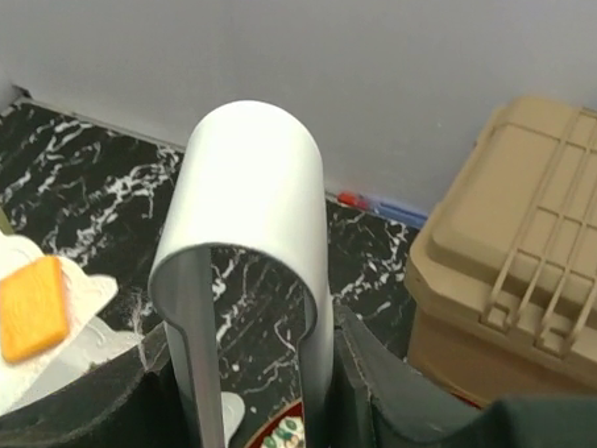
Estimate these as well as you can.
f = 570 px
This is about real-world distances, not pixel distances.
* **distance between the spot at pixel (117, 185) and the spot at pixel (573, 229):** 55 cm
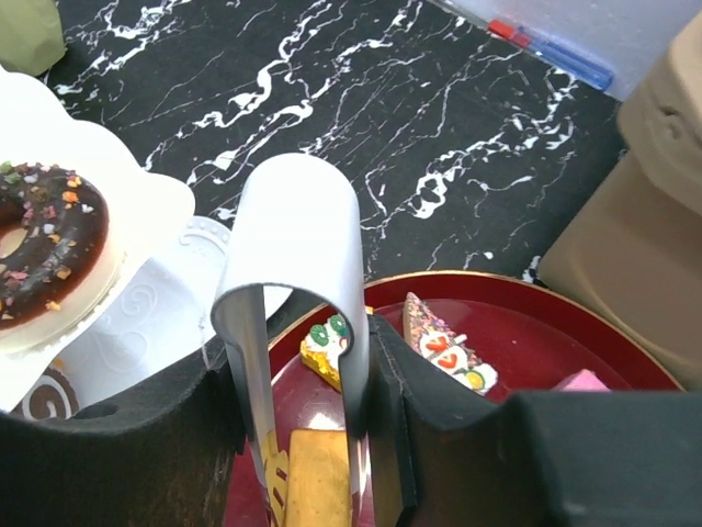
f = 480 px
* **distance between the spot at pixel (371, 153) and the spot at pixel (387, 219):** 6 cm
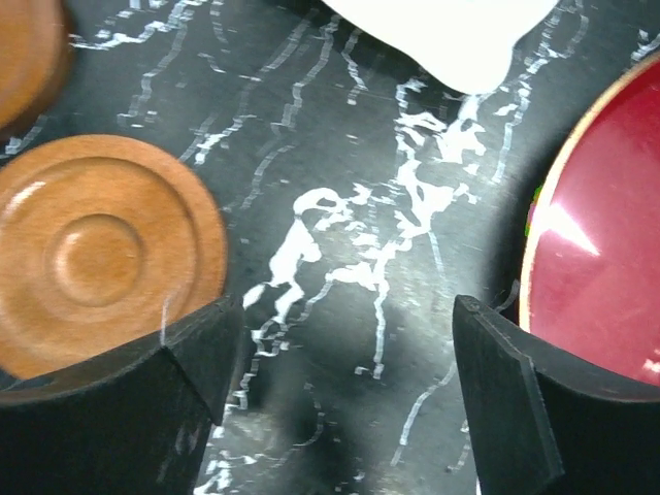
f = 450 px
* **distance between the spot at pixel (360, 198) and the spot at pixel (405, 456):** 12 cm
